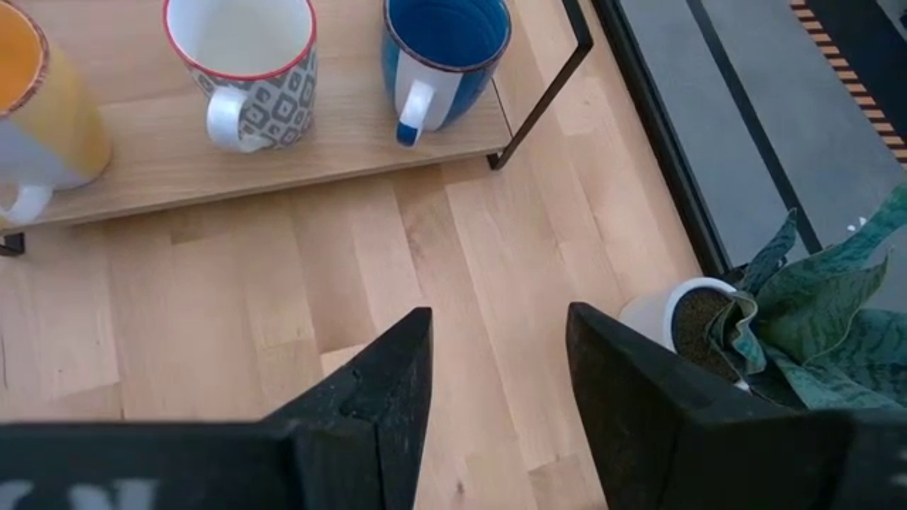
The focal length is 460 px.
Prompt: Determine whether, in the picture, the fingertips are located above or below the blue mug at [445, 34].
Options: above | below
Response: below

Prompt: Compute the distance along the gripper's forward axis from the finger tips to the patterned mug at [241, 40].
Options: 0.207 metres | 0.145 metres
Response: 0.207 metres

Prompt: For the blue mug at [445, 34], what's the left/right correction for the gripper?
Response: left 0.018 metres

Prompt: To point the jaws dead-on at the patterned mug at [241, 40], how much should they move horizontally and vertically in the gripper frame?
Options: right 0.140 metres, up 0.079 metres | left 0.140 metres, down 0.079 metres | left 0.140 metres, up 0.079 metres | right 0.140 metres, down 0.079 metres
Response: left 0.140 metres, up 0.079 metres

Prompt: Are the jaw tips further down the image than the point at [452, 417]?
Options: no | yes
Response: no

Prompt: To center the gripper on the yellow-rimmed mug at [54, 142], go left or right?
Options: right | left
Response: left

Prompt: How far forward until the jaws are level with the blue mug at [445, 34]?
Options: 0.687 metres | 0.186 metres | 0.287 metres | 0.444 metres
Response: 0.287 metres

